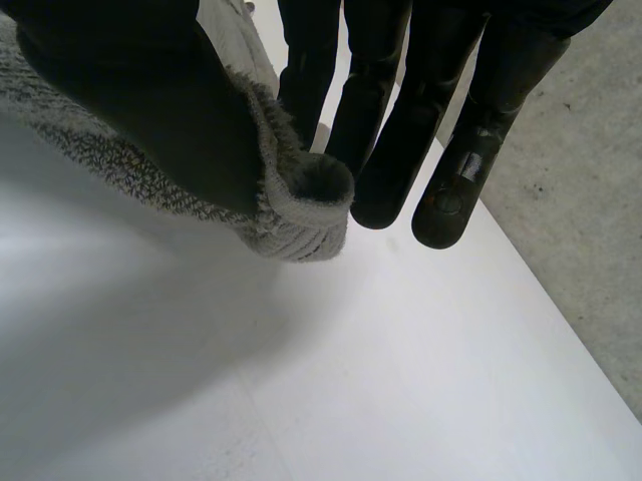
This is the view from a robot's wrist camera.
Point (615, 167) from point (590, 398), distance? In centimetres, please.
29.9 centimetres
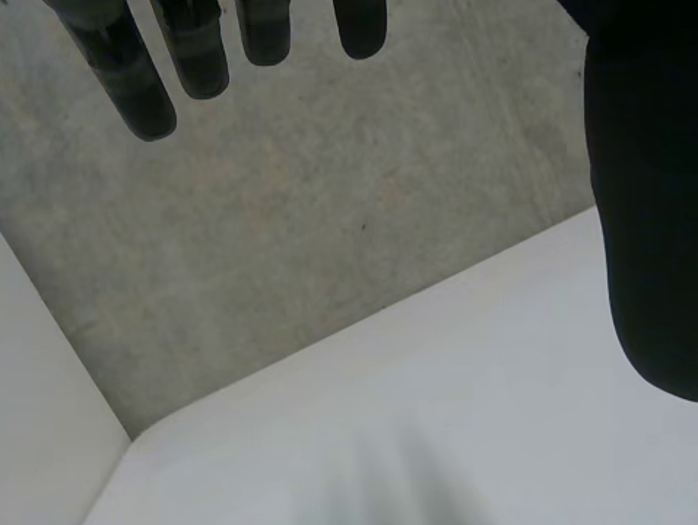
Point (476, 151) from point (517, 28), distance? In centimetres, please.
14.6 centimetres
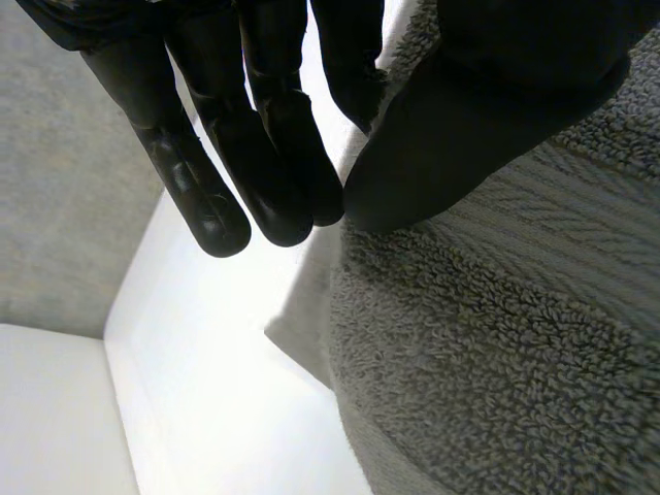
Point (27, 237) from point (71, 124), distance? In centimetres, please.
17.8 centimetres
